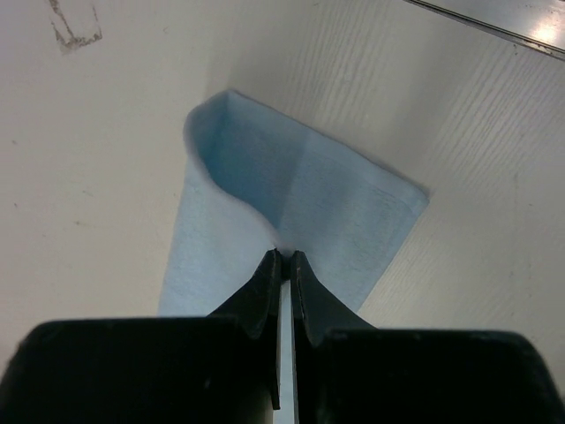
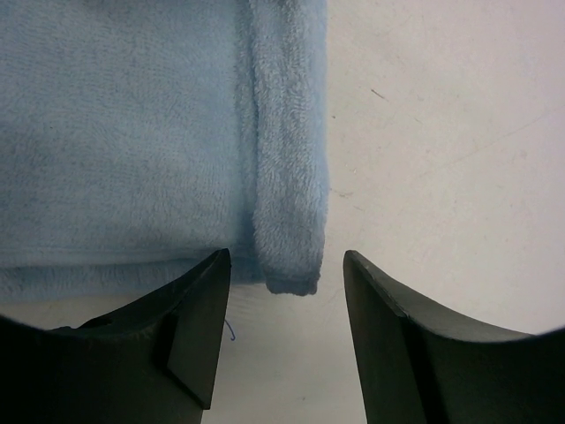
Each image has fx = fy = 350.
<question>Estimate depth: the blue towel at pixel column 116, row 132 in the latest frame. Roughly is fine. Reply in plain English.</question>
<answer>I'd estimate 125 millimeters.</answer>
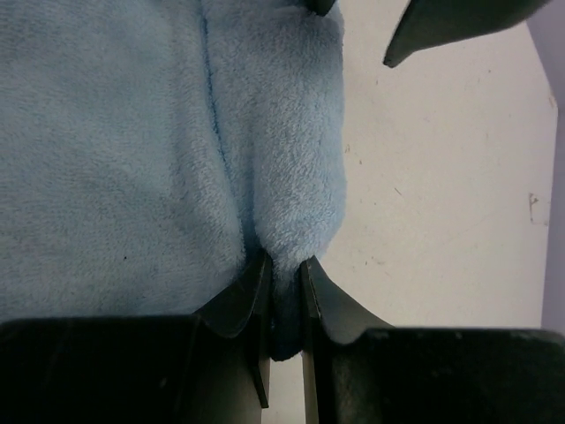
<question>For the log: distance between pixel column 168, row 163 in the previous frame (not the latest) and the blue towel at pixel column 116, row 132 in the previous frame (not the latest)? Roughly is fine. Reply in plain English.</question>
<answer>~21 millimeters</answer>
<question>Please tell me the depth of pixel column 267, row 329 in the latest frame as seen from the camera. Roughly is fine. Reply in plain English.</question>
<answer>Pixel column 267, row 329 in the latest frame sits about 102 millimeters away.</answer>
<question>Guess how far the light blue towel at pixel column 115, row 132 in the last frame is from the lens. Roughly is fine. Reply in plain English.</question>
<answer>Estimated at 127 millimeters.</answer>
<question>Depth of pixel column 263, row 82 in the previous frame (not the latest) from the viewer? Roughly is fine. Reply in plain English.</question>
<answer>The depth is 139 millimeters.</answer>
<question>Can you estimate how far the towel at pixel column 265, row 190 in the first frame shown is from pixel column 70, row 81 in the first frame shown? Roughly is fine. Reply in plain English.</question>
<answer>Approximately 181 millimeters.</answer>
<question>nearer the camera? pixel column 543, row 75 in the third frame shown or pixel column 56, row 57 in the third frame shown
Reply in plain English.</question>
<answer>That's pixel column 56, row 57 in the third frame shown.</answer>
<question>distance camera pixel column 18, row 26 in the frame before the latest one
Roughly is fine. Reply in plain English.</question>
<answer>I'd say 108 millimeters.</answer>
